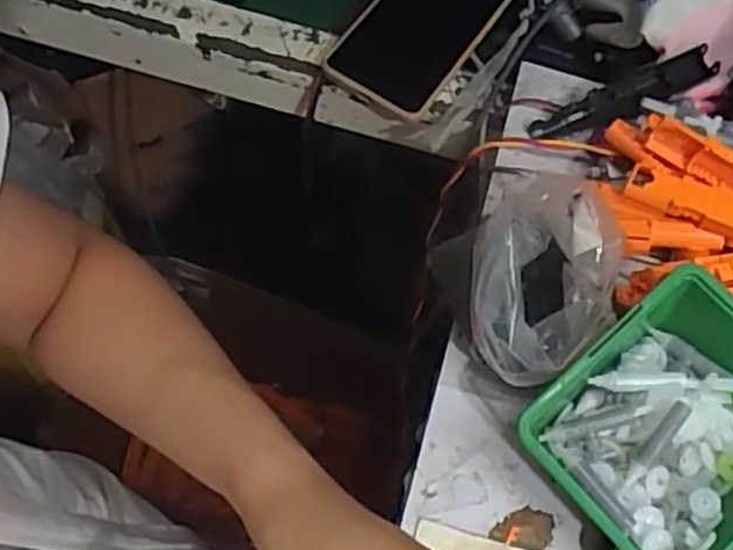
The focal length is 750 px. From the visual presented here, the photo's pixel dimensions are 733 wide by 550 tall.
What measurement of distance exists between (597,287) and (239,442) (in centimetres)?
18.9

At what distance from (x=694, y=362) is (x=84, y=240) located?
1.051 feet

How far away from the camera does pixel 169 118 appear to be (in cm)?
102.5

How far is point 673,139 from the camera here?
420mm

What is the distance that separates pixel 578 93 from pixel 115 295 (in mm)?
311

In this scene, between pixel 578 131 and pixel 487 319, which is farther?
pixel 578 131

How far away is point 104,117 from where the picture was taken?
0.93 m

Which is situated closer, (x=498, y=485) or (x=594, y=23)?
(x=498, y=485)

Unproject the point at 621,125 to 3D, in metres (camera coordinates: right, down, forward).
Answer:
(0.152, -0.089, 0.442)

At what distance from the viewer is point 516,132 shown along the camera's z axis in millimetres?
475

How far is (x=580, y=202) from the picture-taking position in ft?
1.22

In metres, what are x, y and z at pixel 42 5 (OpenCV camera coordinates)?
(-0.220, -0.184, 0.530)

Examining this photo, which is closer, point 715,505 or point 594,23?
point 715,505

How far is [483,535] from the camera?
0.37m

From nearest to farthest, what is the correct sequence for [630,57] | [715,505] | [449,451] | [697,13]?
[715,505]
[449,451]
[697,13]
[630,57]

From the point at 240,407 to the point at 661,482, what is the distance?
0.679 ft

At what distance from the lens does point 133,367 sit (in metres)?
0.36

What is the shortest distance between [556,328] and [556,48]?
24.6cm

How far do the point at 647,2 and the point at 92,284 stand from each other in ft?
1.19

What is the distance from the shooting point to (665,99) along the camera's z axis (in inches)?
18.10

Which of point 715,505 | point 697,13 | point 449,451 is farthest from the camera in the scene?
point 697,13

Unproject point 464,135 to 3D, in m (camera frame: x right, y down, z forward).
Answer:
(0.068, -0.096, 0.515)

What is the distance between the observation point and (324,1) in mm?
550
